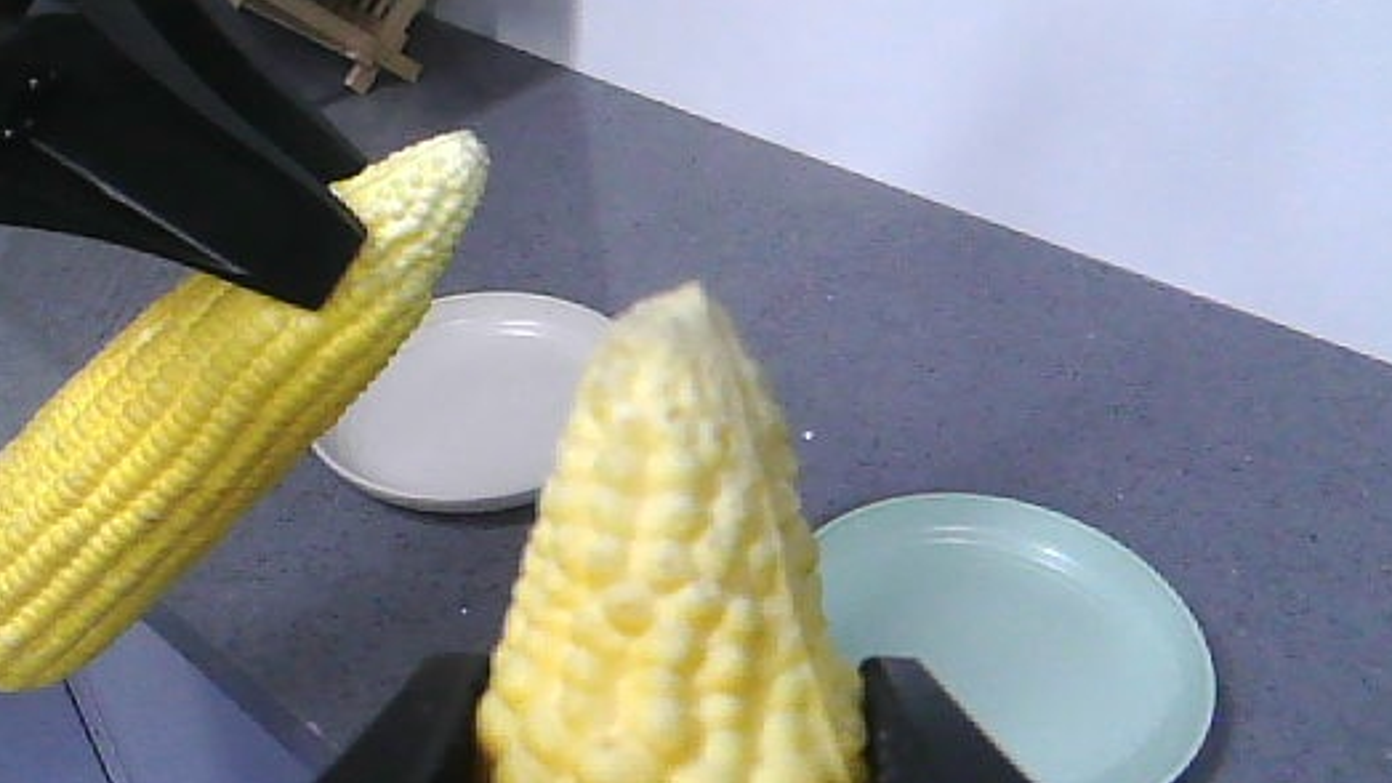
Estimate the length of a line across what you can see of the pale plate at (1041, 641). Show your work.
Actual size ~ 20.0 cm
Endpoints: (857, 511), (1196, 751)
Apparent size = sqrt((1196 - 857)**2 + (751 - 511)**2) = 415 px
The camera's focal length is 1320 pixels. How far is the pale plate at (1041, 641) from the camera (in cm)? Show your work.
Depth = focal length * actual size / apparent size = 1320 * 20.0 / 415 = 63.6 cm
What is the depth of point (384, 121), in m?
1.10
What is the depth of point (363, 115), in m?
1.09
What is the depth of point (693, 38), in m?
1.11
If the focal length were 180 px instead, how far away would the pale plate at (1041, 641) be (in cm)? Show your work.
Depth = focal length * actual size / apparent size = 180 * 20.0 / 415 = 8.7 cm
